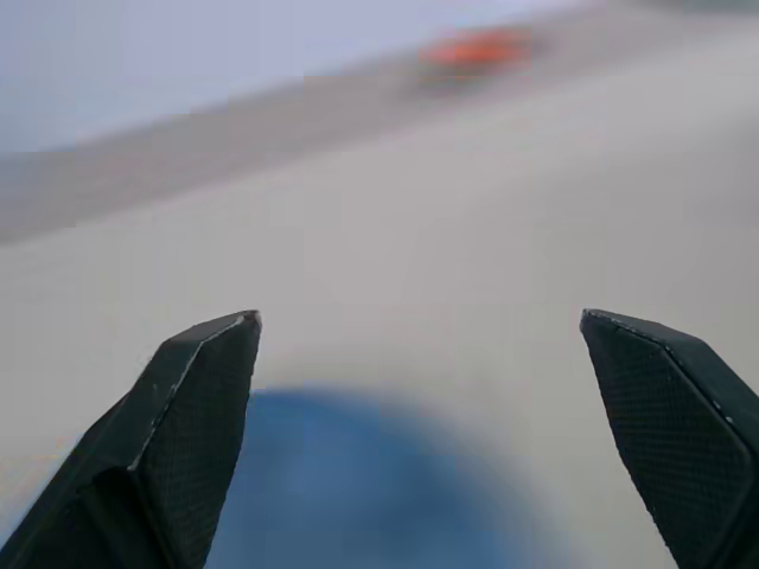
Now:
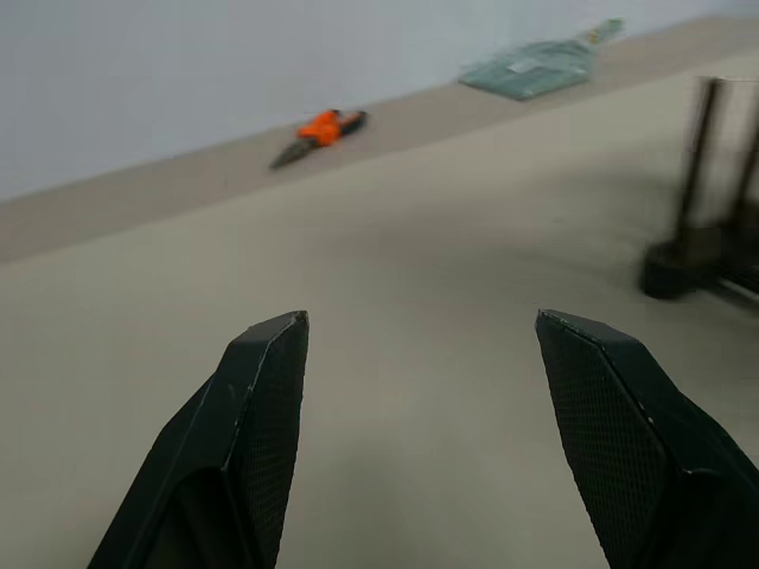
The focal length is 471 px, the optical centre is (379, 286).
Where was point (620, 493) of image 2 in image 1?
on the gripper
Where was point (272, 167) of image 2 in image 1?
[406, 98]
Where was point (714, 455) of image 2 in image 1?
on the gripper
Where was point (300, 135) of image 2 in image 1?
[432, 61]
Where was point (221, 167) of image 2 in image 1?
[349, 96]
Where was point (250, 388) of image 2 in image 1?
on the gripper
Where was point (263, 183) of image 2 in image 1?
[401, 117]
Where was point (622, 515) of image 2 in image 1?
on the gripper
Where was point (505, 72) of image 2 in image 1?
out of view
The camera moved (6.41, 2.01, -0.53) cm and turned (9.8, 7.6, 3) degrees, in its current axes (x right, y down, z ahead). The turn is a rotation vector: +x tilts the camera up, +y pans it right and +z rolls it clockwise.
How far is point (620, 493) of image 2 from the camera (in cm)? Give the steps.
In image 1: it moves with the camera, so can't triangulate
Estimated depth ≈ 6.9 cm
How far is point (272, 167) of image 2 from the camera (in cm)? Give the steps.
In image 1: (406, 98)
Lens distortion: small
With the camera's turn undone = (406, 98) rotated by (-9.8, -7.6, -3) degrees = (336, 186)
Disparity in x = 336 − 272 = 64 px
Pixels from centre = 336 − 379 = -43 px
Depth = (focal length × move right − pixels from centre × move ahead) / disparity = (471 × 6.41 − (-43) × (-0.53)) / 64 = (3019.11 − 22.79) / 64 = 2996.32 / 64 = 46.8 cm
